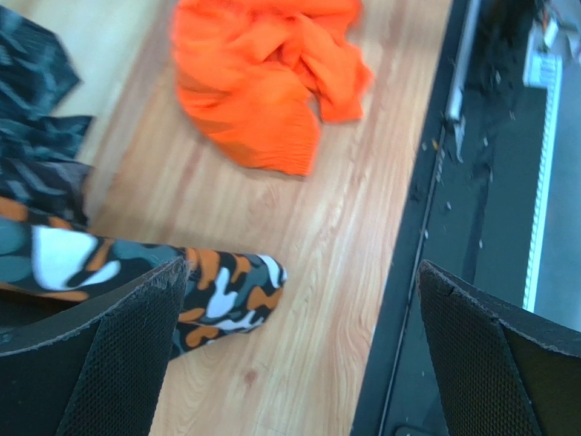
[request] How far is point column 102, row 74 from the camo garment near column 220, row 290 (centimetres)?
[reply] About 40.0 cm.
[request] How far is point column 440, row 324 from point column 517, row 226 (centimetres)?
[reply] About 38.2 cm.
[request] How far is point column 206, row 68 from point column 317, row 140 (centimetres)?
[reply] About 15.9 cm.
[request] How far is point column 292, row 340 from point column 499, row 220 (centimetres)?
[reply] About 27.5 cm.
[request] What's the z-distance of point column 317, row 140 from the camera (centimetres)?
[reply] About 47.9 cm.
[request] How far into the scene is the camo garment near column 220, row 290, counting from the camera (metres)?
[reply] About 0.312 m.
